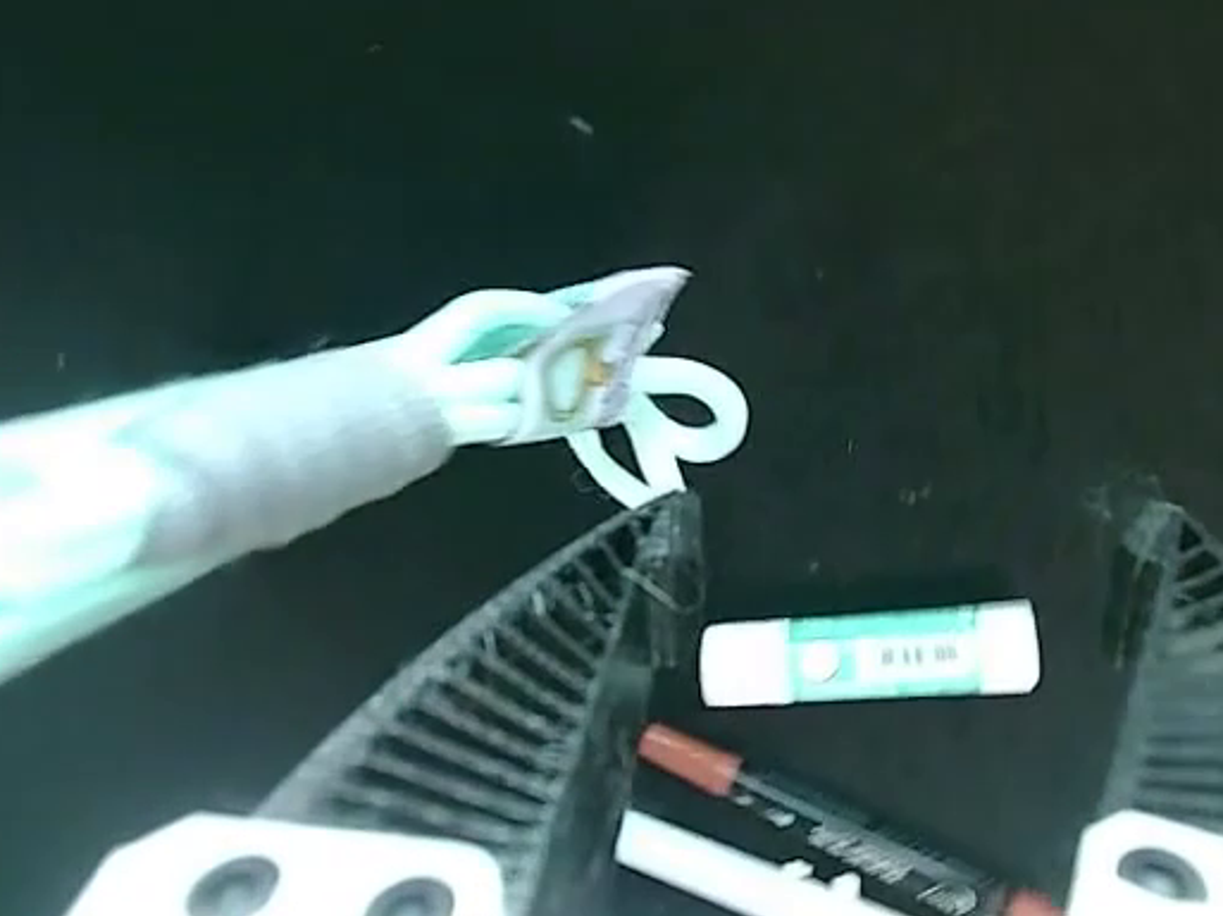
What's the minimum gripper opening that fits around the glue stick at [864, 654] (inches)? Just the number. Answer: 0.8
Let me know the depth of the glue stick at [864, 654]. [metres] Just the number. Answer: 0.272
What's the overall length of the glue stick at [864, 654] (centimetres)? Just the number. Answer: 8.6
